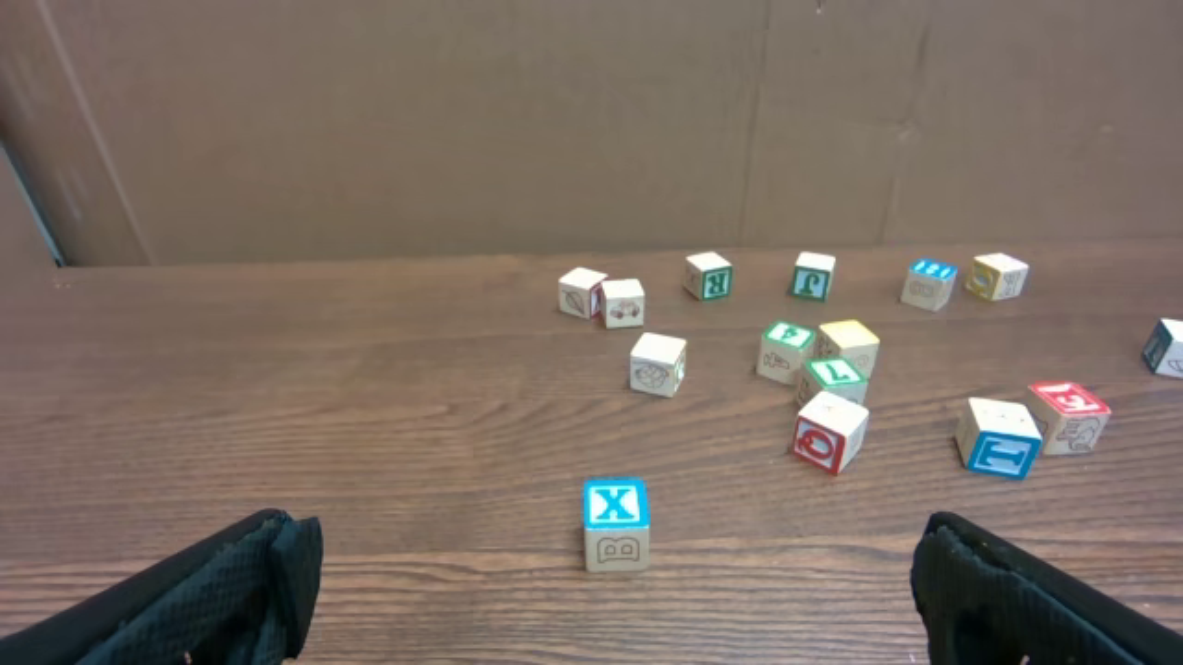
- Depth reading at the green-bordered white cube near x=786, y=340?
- about 0.399m
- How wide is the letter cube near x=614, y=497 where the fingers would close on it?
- about 0.029m
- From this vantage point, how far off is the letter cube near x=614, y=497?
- about 0.280m
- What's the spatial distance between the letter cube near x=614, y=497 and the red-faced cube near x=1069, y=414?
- about 0.262m
